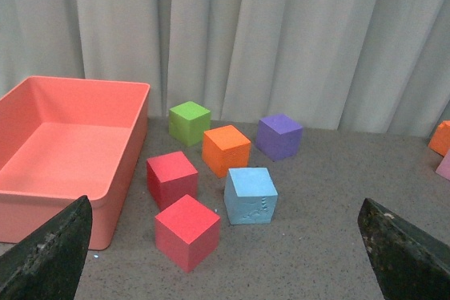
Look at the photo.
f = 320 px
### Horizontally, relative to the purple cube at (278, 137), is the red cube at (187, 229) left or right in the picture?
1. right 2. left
2

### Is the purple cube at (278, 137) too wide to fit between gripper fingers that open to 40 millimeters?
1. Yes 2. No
1

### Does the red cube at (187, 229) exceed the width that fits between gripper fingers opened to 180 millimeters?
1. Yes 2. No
2

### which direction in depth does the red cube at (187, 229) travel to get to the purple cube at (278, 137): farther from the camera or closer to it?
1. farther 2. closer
1

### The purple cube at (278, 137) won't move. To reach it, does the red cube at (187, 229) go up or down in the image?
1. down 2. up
2

